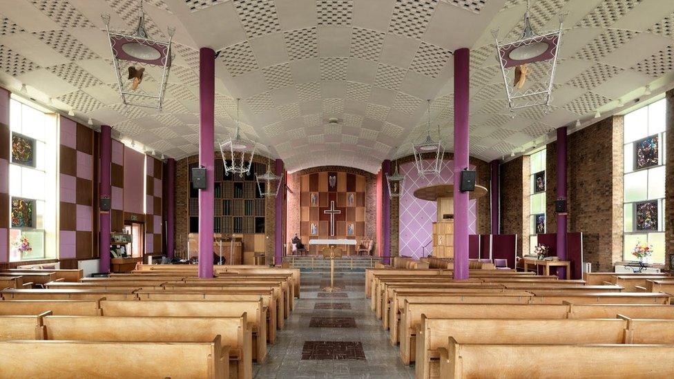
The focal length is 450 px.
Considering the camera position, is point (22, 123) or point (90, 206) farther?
point (90, 206)

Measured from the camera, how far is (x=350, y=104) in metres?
11.2

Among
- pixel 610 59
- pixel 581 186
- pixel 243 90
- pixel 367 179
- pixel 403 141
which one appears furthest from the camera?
pixel 367 179

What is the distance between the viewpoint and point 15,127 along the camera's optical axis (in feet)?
31.6

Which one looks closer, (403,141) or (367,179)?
(403,141)

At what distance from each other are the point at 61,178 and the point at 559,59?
11.3 m

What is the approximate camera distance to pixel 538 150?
14.8 meters

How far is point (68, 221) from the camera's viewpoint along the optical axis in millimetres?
11180

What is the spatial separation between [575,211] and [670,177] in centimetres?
367

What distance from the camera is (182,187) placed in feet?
60.3

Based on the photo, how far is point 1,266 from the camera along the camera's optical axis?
28.3 feet

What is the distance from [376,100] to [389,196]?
7976 millimetres

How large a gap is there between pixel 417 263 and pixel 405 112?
12.0 ft

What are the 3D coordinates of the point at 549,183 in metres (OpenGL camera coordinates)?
(6.50, 0.19, -13.67)

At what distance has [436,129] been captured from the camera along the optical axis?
1355 centimetres

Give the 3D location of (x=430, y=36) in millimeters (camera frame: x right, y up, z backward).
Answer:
(1421, 2318, -6781)

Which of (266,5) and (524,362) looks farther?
(266,5)

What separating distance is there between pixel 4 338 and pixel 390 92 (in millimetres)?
8191

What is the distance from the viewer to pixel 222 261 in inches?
624

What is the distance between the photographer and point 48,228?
1071cm

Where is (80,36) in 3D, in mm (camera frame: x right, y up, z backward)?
(-4214, 2518, -7332)

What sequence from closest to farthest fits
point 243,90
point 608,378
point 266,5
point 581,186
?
point 608,378 < point 266,5 < point 243,90 < point 581,186

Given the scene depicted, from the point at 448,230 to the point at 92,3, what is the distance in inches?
314
